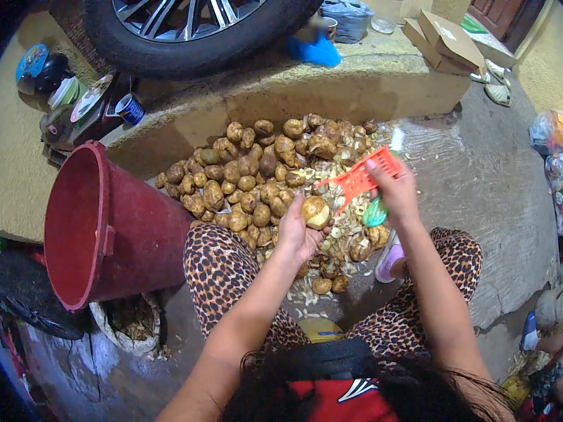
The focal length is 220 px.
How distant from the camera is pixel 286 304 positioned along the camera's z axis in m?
0.745

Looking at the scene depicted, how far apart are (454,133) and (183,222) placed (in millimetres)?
1186

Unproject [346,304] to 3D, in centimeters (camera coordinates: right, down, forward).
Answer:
(23.3, 34.4, 71.8)

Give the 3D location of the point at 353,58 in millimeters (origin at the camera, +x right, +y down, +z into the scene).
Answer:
(222, -492, 543)

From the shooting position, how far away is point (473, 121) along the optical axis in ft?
2.233

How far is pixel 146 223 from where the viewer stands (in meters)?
0.492

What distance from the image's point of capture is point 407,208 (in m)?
0.269

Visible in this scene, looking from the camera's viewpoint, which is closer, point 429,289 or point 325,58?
point 429,289

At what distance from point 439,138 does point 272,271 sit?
916mm

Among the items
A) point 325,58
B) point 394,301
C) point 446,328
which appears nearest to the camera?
point 446,328

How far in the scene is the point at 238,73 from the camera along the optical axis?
56.0 cm

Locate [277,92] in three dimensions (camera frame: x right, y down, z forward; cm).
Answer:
(-1.8, -37.2, 61.1)

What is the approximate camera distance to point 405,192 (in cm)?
27.1

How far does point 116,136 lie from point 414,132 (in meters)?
1.199

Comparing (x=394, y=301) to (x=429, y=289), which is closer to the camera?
(x=429, y=289)

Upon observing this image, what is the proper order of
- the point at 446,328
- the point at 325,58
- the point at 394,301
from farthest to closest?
the point at 325,58, the point at 394,301, the point at 446,328

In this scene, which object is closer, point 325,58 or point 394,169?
point 394,169

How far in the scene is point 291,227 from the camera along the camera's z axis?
1.093ft

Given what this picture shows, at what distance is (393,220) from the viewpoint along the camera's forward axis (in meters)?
0.288

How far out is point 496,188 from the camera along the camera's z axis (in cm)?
61.9

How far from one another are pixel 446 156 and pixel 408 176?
27.55 inches

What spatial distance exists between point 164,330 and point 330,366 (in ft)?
2.640

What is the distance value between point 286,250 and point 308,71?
1.751 ft
